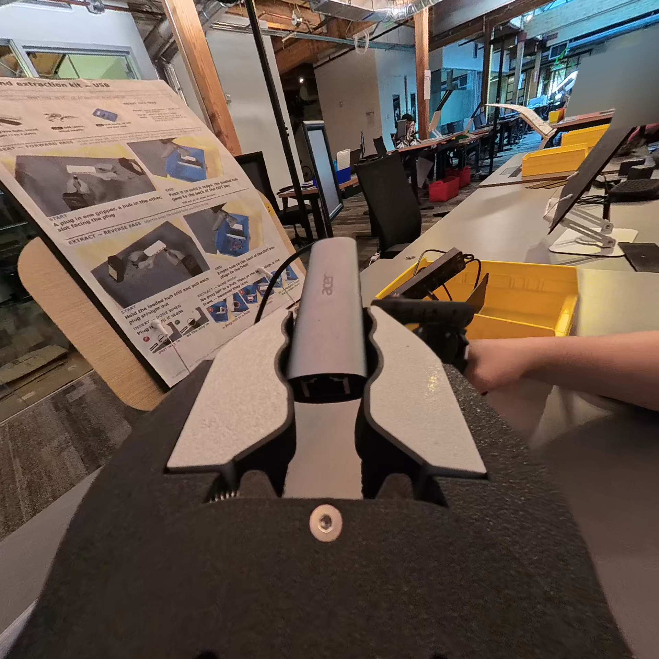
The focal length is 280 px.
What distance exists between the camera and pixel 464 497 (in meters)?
0.057

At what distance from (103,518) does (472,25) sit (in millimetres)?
7824

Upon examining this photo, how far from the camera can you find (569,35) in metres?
4.795

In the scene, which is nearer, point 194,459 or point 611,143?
point 194,459

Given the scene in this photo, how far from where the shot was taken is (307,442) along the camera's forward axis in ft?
1.365

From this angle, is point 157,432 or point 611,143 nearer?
point 157,432

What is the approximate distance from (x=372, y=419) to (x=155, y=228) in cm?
41.0

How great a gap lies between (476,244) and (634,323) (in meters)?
0.605

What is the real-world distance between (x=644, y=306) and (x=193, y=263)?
2.591 feet

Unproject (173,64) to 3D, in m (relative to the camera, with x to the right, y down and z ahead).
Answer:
(-2.043, -3.473, 3.621)

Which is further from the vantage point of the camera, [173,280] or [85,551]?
[173,280]

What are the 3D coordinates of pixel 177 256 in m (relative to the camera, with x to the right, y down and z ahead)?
(-0.207, -0.100, 0.378)

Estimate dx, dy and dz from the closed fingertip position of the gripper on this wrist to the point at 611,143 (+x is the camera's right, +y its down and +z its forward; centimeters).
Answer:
(63.8, -41.1, 48.0)

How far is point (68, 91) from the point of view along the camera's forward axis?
0.373 m

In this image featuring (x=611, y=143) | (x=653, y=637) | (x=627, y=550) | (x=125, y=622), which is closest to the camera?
(x=125, y=622)

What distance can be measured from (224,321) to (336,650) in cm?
40.6

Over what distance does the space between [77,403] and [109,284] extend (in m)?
2.222

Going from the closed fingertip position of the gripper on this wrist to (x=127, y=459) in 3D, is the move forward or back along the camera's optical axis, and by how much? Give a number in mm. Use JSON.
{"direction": "back", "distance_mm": 81}

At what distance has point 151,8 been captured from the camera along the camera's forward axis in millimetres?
2950

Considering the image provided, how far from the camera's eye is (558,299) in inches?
20.32

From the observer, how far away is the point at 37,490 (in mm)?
1355

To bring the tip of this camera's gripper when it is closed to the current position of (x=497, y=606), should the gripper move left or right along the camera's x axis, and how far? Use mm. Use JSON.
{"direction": "right", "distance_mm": 26}

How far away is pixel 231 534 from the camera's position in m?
0.048

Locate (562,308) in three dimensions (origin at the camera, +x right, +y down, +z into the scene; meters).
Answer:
(0.405, -0.037, 0.480)

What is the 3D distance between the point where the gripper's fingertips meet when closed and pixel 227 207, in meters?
0.375

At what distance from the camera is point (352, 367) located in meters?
0.094

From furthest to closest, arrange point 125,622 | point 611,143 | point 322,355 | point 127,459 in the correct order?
point 611,143 → point 322,355 → point 127,459 → point 125,622
